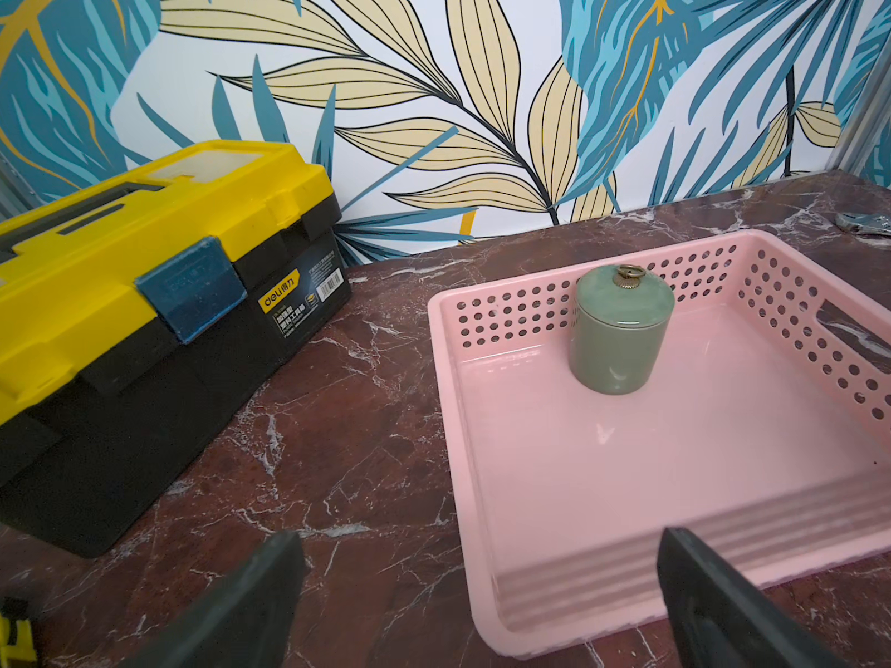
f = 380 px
Query: Is the yellow-green canister positioned less than 6 inches from the arm's fingertips? (yes/no)
Result: No
Query: What is the projected distance from the fingertips to the pink basket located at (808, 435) along the approach direction?
Result: 6.8 inches
Query: to reach the pink basket do the jaws go right? (yes/no)
Result: Yes
